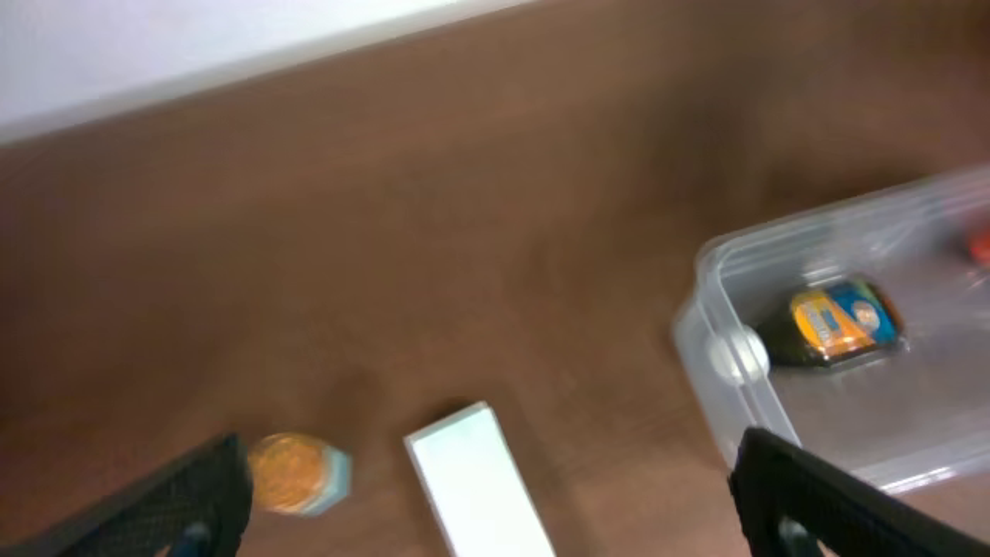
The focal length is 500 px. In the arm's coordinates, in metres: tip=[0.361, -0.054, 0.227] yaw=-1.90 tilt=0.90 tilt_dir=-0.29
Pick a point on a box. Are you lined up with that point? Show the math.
Box: pixel (471, 474)
Where the gripper would land if lowered vertically: (511, 497)
Offset right in the picture ~ -0.022 m
Offset up in the picture ~ 0.012 m
Picture right, in the arm's axes = (cos(yaw), sin(yaw)) = (cos(-1.90), sin(-1.90)) = (-0.323, -0.946)
Picture up, in the arm's axes = (-sin(yaw), cos(yaw)) = (0.946, -0.323)
Move = offset right * picture right + offset up * picture up = -0.022 * (-0.323, -0.946) + 0.012 * (0.946, -0.323) = (0.018, 0.017) m
Goal = tip + move = (0.361, -0.054) + (0.018, 0.017) = (0.379, -0.037) m
Distance to move = sqrt(0.018**2 + 0.017**2) = 0.025 m
Lined up (within 0.02 m)? 0.025 >= 0.02, so no
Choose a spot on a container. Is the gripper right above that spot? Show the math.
Container: pixel (704, 334)
Where the gripper would land if lowered vertically: (511, 497)
Offset right in the picture ~ 0.112 m
Offset up in the picture ~ 0.085 m
Picture right, in the arm's axes = (cos(yaw), sin(yaw)) = (cos(-1.90), sin(-1.90)) = (-0.323, -0.946)
Picture up, in the arm's axes = (-sin(yaw), cos(yaw)) = (0.946, -0.323)
Move = offset right * picture right + offset up * picture up = 0.112 * (-0.323, -0.946) + 0.085 * (0.946, -0.323) = (0.044, -0.133) m
Goal = tip + move = (0.361, -0.054) + (0.044, -0.133) = (0.405, -0.187) m
Distance to move = sqrt(0.044**2 + (-0.133)**2) = 0.140 m
Lined up (within 0.02 m)? 0.140 >= 0.02, so no
